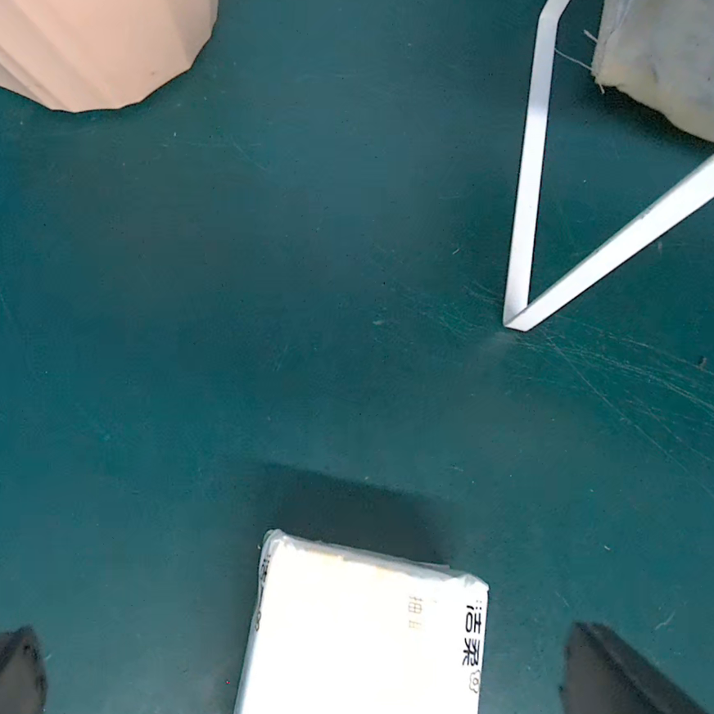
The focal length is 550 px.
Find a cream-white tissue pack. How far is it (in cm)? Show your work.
Pixel: (360, 683)
Endpoints: (247, 653), (478, 693)
Size in pixels = √((478 - 247)² + (693 - 653)²) = 234 px
True size ≈ 8.6 cm
Distance = focal length × true size / size in pixels = 550 × 8.6 / 234 = 20.2 cm
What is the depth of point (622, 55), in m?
0.322
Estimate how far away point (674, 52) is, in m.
0.322
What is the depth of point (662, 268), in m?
0.304
